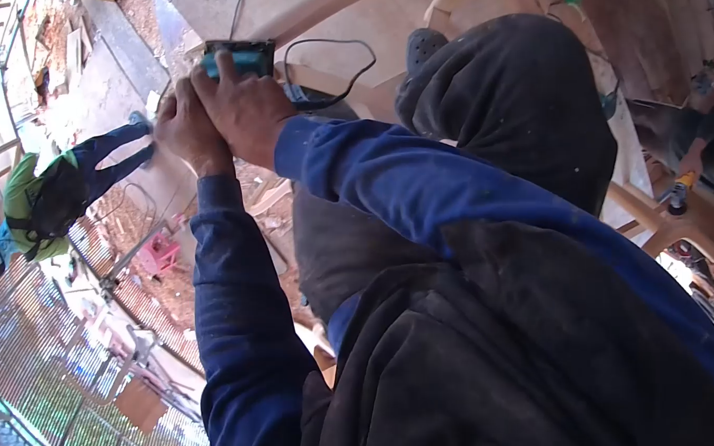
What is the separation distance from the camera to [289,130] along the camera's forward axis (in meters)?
0.293

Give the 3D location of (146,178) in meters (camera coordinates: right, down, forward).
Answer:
(-1.594, -0.313, 2.029)

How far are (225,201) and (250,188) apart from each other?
6.213ft

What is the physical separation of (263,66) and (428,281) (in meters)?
0.328

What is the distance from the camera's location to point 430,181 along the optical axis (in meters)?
0.240

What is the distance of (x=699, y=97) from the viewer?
1.225 metres

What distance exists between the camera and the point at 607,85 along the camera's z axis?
90.7cm

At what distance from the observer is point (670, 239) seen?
18.93 inches

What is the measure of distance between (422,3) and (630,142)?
1053 mm

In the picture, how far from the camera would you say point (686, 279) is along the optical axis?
159.2 centimetres

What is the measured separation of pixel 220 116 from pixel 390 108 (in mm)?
501

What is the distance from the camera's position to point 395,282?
30.6 cm

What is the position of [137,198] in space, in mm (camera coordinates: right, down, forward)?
(-1760, -174, 2130)

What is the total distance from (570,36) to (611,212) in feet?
3.896

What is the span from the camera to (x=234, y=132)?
0.990 ft

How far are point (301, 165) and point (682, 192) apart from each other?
3.973 feet

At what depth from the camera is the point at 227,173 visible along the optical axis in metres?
0.340

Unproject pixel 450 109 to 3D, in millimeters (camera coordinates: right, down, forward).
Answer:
(138, -173, 454)
